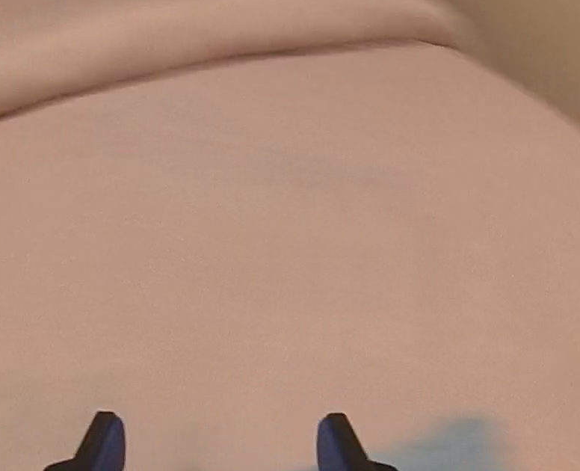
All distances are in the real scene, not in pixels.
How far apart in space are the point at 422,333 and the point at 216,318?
0.106 metres

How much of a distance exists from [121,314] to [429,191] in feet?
0.735

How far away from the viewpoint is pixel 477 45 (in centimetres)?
96.2

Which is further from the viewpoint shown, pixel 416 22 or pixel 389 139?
pixel 416 22

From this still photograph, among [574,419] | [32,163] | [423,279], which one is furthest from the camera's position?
[32,163]

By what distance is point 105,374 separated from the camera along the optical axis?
0.199 meters

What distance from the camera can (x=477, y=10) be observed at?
3.044 ft

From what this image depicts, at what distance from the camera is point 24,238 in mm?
280

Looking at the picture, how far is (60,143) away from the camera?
0.388 metres

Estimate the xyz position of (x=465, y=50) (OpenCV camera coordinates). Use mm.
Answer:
(283, -299, 652)

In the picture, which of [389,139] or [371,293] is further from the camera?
[389,139]

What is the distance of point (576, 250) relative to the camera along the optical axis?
280 millimetres

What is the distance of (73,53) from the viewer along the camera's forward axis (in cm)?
47.0

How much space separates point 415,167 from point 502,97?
0.769 feet

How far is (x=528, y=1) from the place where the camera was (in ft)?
2.561

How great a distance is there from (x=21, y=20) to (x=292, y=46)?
42.5 centimetres

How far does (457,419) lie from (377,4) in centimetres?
56.8

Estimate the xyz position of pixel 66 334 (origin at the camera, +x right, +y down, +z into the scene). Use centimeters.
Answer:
(-11.7, 5.0, 21.7)

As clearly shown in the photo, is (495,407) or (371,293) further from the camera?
(371,293)

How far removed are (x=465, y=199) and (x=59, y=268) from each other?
27.8cm

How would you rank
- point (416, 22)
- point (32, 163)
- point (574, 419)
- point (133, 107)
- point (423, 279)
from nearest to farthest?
1. point (574, 419)
2. point (423, 279)
3. point (32, 163)
4. point (133, 107)
5. point (416, 22)

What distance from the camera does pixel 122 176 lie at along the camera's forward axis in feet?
1.096

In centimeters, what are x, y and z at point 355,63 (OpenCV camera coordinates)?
(8.4, -21.1, 52.9)
